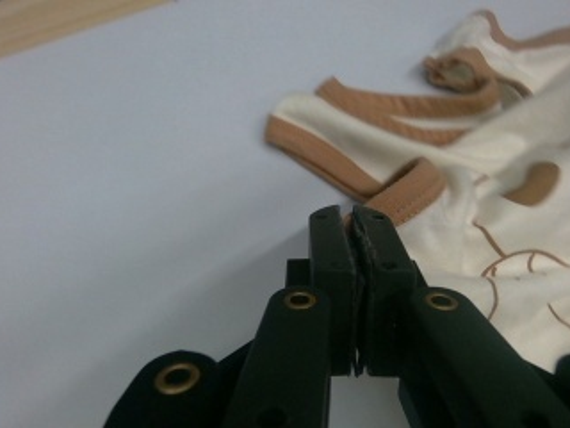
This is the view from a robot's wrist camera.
* **distance camera to the spot at pixel (132, 364):** 14.1 cm
* **which nearer the spot at pixel (104, 373) or the spot at pixel (442, 157):** the spot at pixel (104, 373)
* **farther from lens, the spot at pixel (367, 337) or the spot at pixel (284, 232):** the spot at pixel (284, 232)
* **the spot at pixel (139, 86) distance from viewpoint:** 21.0 cm
* **Euclidean distance the spot at pixel (415, 154) to the spot at pixel (104, 373):** 15.4 cm
